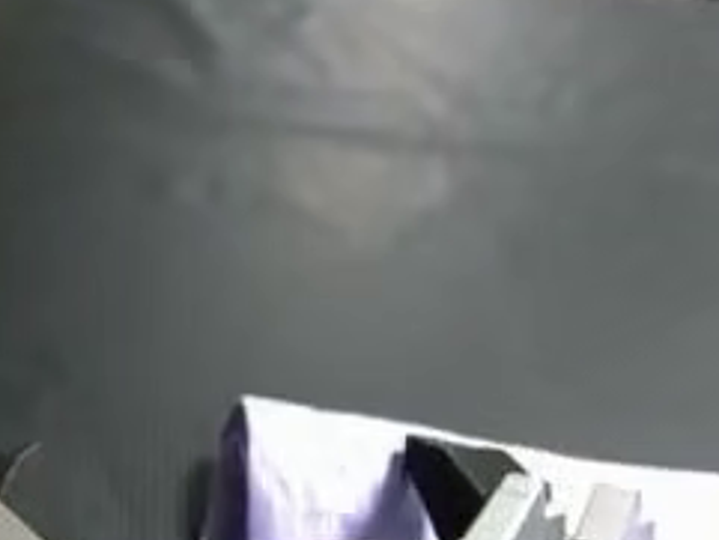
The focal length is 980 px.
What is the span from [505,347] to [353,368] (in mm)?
51

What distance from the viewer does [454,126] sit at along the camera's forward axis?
0.410 meters

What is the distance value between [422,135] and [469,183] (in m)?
0.034

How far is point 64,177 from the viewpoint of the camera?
331 millimetres

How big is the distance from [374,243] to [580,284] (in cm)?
6.9

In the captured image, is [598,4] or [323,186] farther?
[598,4]

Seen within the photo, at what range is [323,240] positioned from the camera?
13.09 inches

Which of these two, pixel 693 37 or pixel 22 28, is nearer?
pixel 22 28

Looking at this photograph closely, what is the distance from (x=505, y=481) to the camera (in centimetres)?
22.0

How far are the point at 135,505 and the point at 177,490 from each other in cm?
1.1

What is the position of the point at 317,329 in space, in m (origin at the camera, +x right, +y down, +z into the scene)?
(-0.013, 0.018, 0.297)

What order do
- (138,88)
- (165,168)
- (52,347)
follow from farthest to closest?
(138,88)
(165,168)
(52,347)

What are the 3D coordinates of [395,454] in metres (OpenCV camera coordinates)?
(0.008, 0.047, 0.259)

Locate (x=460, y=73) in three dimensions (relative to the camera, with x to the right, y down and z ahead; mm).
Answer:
(44, -89, 450)

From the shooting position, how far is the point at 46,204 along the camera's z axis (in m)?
0.317

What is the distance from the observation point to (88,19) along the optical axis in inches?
16.83

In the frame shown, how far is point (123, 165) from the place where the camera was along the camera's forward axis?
34.3 cm

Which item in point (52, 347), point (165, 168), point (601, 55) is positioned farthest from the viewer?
point (601, 55)

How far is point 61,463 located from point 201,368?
51 mm

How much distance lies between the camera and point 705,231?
38.4cm

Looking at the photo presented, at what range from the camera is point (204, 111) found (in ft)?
1.257

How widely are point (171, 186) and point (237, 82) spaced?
0.084m

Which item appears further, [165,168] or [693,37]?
[693,37]
